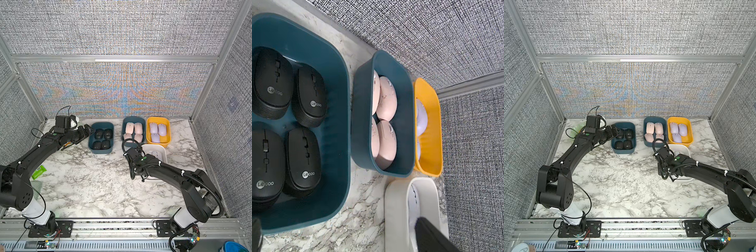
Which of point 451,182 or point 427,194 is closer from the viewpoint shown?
point 427,194

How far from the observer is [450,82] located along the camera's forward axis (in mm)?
784

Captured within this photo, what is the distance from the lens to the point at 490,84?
0.759m

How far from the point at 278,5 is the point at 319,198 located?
0.997 feet

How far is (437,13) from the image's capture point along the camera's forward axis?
0.445m

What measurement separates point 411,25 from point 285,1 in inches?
11.91

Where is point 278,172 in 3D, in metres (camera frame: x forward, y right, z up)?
(0.205, -0.127, -0.057)

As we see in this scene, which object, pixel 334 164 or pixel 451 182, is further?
pixel 451 182

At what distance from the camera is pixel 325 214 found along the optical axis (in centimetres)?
22.1

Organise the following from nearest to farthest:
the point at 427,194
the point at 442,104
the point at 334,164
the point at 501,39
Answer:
the point at 334,164 < the point at 427,194 < the point at 501,39 < the point at 442,104

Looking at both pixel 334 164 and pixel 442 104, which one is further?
pixel 442 104

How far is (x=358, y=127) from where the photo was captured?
0.336 metres

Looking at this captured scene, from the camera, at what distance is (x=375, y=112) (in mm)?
438

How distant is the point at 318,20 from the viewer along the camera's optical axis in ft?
1.087

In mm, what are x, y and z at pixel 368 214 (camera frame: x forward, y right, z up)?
(379, -22, -175)

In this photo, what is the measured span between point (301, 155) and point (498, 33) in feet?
1.865

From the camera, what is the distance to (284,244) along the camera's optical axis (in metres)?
0.225

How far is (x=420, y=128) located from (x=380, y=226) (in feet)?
0.886

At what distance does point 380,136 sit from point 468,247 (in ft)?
1.967

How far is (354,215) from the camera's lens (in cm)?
34.3

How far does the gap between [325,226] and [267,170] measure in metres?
0.152

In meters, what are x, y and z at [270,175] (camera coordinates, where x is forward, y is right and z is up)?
(0.194, -0.132, -0.058)

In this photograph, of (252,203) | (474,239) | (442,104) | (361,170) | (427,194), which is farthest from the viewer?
(442,104)
